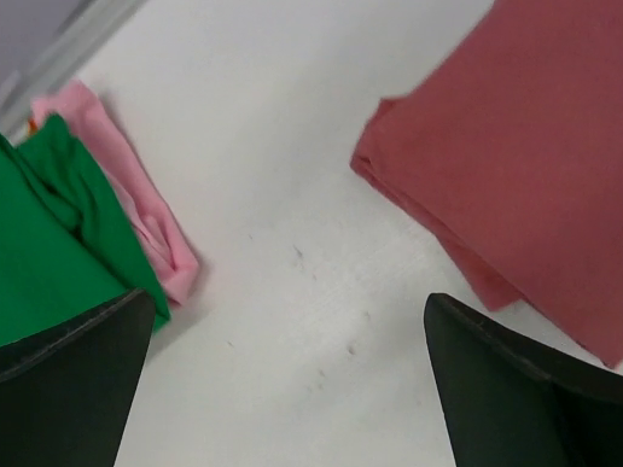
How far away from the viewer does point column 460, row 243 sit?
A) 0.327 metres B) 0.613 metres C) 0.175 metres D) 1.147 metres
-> A
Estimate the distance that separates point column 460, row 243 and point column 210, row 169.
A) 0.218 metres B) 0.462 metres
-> A
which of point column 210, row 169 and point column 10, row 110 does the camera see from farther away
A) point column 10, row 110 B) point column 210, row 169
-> A
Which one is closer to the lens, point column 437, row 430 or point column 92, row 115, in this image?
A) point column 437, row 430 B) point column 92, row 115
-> A
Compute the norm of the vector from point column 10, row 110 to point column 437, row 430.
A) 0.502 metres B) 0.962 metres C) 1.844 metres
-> A
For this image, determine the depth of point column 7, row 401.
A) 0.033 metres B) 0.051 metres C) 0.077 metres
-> C
